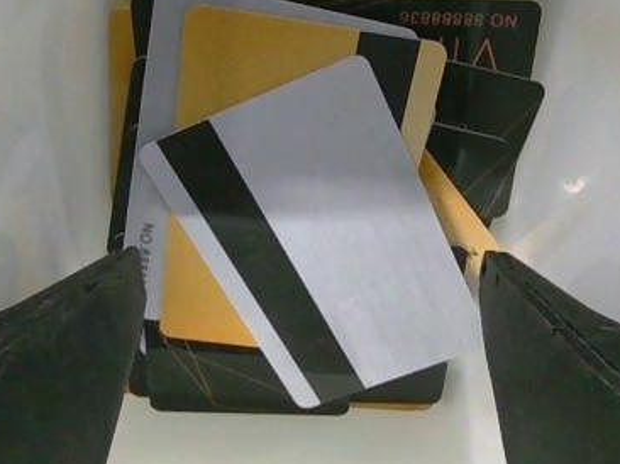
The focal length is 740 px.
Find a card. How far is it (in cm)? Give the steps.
Pixel: (348, 329)
Edge pixels: (221, 283), (427, 196)
Span in the image = √((427 - 221)² + (283 - 196)²) = 224 px
True span ≈ 5.0 cm
Distance = focal length × true span / span in the image = 740 × 5.0 / 224 = 16.5 cm
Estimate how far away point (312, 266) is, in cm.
16.6
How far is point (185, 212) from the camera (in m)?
0.16
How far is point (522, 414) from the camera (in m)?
0.12
